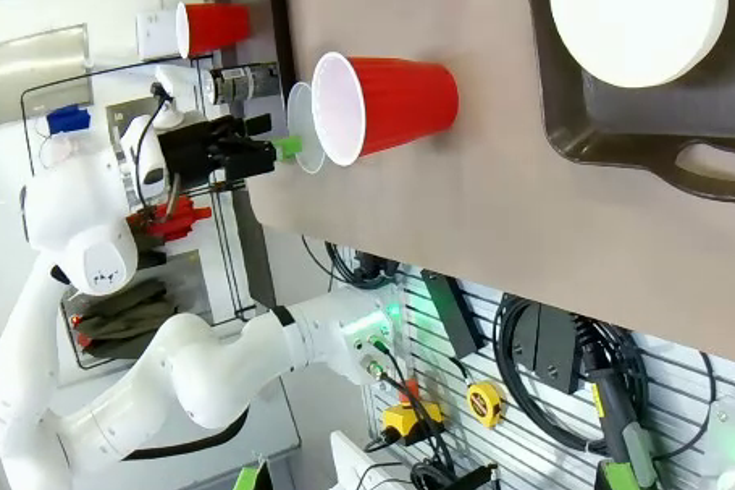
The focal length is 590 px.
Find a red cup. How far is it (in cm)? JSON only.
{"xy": [373, 104], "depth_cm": 43.8}
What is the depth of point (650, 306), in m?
0.395
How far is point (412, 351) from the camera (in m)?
1.018
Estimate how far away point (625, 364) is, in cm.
60.3
